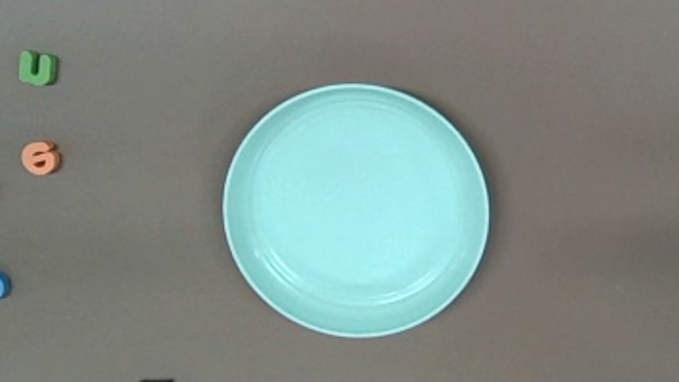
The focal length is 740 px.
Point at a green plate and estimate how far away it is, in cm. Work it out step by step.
Pixel: (356, 208)
Edges: (223, 210), (489, 210)
Apparent span = 489 - 223 = 266 px
Physical span ~ 19.9 cm
Distance from the camera = focal length * physical span / apparent span = 740 * 19.9 / 266 = 55.4 cm
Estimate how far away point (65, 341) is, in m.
0.61
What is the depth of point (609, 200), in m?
0.57
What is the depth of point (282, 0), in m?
0.54
